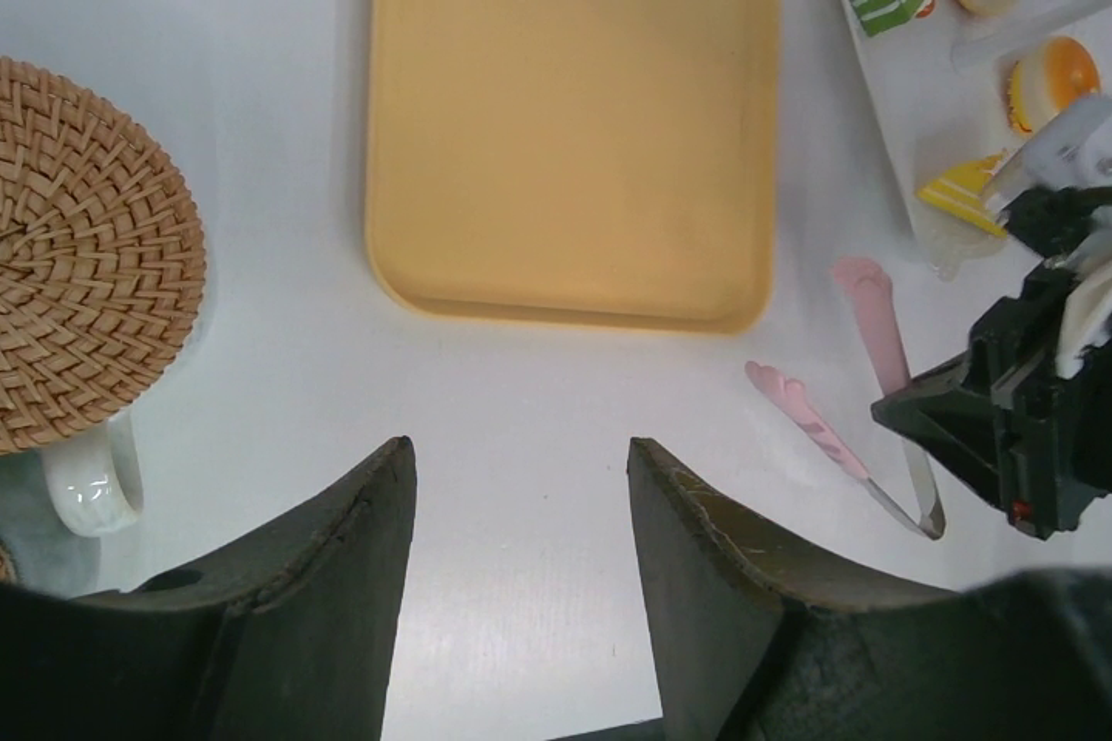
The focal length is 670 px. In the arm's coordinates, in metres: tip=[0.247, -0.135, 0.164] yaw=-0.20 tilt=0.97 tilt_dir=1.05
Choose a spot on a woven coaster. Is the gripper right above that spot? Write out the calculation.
Woven coaster: at (40, 255)
Spot straight below the gripper: (378, 419)
Offset right in the picture ~ -0.104 m
Offset up in the picture ~ 0.048 m
Picture right, in the arm's axes = (cos(yaw), sin(yaw)) = (cos(-0.20), sin(-0.20)) = (0.980, -0.199)
Picture up, in the arm's axes = (-sin(yaw), cos(yaw)) = (0.199, 0.980)
Move = offset right * picture right + offset up * picture up = -0.104 * (0.980, -0.199) + 0.048 * (0.199, 0.980) = (-0.092, 0.068) m
Goal = tip + move = (0.247, -0.135) + (-0.092, 0.068) = (0.155, -0.067) m
Distance to move = sqrt((-0.092)**2 + 0.068**2) = 0.114 m
Lined up (within 0.02 m)? 0.114 >= 0.02, so no
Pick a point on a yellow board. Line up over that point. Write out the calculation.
Yellow board: at (572, 161)
Spot straight below the gripper: (378, 419)
Offset right in the picture ~ 0.095 m
Offset up in the picture ~ 0.125 m
Picture right, in the arm's axes = (cos(yaw), sin(yaw)) = (cos(-0.20), sin(-0.20)) = (0.980, -0.199)
Picture up, in the arm's axes = (-sin(yaw), cos(yaw)) = (0.199, 0.980)
Move = offset right * picture right + offset up * picture up = 0.095 * (0.980, -0.199) + 0.125 * (0.199, 0.980) = (0.118, 0.104) m
Goal = tip + move = (0.247, -0.135) + (0.118, 0.104) = (0.365, -0.031) m
Distance to move = sqrt(0.118**2 + 0.104**2) = 0.157 m
Lined up before moving (within 0.02 m)? 0.157 >= 0.02, so no
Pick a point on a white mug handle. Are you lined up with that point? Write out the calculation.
White mug handle: at (90, 462)
Spot straight below the gripper: (378, 419)
Offset right in the picture ~ -0.096 m
Offset up in the picture ~ -0.006 m
Picture right, in the arm's axes = (cos(yaw), sin(yaw)) = (cos(-0.20), sin(-0.20)) = (0.980, -0.199)
Picture up, in the arm's axes = (-sin(yaw), cos(yaw)) = (0.199, 0.980)
Move = offset right * picture right + offset up * picture up = -0.096 * (0.980, -0.199) + (-0.006) * (0.199, 0.980) = (-0.095, 0.013) m
Goal = tip + move = (0.247, -0.135) + (-0.095, 0.013) = (0.152, -0.122) m
Distance to move = sqrt((-0.095)**2 + 0.013**2) = 0.096 m
Lined up (within 0.02 m)? 0.096 >= 0.02, so no
